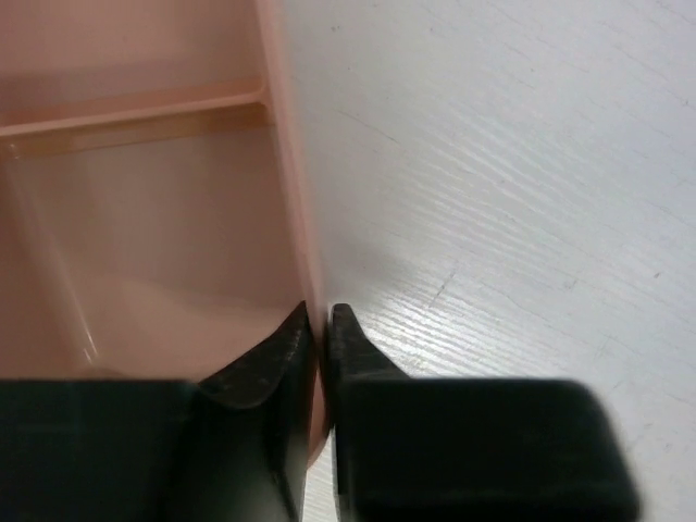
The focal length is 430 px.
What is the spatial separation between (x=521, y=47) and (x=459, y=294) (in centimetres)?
8.3

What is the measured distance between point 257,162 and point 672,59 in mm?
137

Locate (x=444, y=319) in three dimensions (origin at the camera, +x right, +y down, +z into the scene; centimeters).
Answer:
(4.0, 2.0, 16.2)

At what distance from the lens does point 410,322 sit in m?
0.162

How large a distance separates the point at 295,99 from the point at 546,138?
0.082 m

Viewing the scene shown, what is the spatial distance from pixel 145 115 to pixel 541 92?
0.134 metres

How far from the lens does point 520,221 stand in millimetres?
148

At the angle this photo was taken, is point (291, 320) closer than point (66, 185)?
Yes

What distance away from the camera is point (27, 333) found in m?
0.166

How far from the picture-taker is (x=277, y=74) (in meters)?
0.142

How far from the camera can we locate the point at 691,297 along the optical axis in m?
0.157

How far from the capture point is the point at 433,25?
12.7 cm

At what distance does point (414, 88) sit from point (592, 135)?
60mm

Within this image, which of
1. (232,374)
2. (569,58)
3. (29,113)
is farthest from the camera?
(29,113)

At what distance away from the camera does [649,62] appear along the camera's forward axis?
0.130 metres

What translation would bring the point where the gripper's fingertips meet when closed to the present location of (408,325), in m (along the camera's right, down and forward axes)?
(0.031, 0.006, 0.013)

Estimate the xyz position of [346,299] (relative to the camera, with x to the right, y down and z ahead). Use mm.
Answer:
(2, 13, 158)

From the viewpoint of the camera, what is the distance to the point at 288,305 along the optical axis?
0.171m

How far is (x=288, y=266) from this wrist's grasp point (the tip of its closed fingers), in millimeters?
28

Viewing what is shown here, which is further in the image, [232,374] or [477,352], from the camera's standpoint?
[477,352]

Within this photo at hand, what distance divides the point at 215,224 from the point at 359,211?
0.056 m

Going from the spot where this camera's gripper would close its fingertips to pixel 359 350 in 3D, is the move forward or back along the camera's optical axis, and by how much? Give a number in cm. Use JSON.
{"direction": "back", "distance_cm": 5.1}

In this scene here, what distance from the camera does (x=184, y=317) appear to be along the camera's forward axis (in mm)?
173

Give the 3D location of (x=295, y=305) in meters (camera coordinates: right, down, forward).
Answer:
(-0.018, 0.016, 0.171)

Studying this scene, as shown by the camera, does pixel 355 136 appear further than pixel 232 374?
Yes

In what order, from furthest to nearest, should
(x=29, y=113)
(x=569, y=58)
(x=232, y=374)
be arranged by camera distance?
(x=29, y=113) > (x=569, y=58) > (x=232, y=374)

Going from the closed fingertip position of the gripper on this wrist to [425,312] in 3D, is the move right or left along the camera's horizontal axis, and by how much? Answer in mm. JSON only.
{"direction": "right", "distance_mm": 38}
